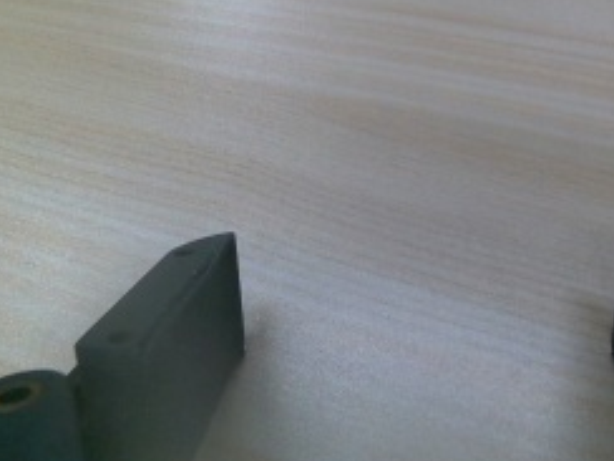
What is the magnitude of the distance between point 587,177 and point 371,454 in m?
0.076

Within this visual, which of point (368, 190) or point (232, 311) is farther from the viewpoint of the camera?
point (368, 190)

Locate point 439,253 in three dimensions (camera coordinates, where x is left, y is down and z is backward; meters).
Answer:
(-0.028, 0.005, -0.112)

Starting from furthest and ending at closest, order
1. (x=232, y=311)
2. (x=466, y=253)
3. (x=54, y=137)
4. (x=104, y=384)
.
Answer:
(x=54, y=137)
(x=466, y=253)
(x=232, y=311)
(x=104, y=384)

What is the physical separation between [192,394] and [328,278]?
0.043 metres

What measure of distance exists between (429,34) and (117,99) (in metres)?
0.082

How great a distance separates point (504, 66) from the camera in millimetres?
136

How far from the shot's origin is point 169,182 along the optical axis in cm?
12.9

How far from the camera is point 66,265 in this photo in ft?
0.398

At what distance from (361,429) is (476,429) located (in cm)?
2.1

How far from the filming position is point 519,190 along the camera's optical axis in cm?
11.7

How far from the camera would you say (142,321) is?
6.8 cm

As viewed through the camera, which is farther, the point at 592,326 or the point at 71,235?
the point at 71,235

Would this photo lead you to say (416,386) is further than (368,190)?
No

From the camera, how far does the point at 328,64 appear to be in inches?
5.60

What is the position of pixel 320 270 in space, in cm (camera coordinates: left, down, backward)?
(-0.3, 0.8, -11.3)

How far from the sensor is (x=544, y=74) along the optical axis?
133 millimetres

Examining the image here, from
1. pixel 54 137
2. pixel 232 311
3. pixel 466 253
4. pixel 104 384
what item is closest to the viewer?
pixel 104 384

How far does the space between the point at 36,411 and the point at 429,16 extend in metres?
0.132

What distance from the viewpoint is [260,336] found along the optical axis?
0.354 ft

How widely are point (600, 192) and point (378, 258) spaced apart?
0.170 ft

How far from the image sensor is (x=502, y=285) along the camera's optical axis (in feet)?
0.348

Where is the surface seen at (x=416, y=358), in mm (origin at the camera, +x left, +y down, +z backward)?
(-21, 24, -101)
